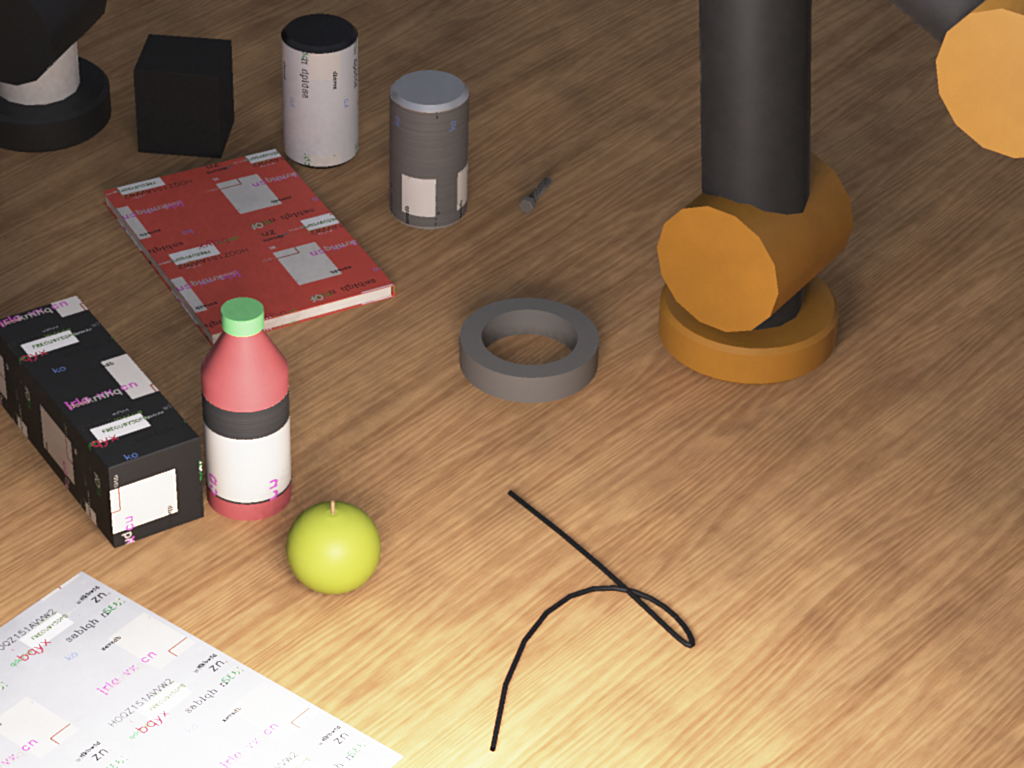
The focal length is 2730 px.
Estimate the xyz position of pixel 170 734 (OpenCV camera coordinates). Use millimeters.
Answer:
(-227, 232, 1813)

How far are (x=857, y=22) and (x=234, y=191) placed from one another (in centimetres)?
67.0

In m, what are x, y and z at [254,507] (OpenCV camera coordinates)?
(-0.187, 0.090, 1.990)

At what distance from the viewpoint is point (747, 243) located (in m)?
2.079

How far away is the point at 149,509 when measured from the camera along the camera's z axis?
1.965m

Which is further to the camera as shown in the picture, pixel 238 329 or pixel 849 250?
pixel 849 250

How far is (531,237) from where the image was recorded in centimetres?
231.4

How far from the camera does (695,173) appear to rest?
2404mm

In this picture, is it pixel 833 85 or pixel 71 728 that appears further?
pixel 833 85

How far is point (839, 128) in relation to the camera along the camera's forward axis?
2.474 m

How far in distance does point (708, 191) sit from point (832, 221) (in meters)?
0.105

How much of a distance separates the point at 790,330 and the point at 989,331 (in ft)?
0.596

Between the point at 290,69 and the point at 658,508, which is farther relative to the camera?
the point at 290,69

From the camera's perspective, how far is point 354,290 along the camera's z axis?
2.220 metres

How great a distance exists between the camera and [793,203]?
2097 mm

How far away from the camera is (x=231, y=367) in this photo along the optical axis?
192.7cm

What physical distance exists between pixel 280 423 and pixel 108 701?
0.247m
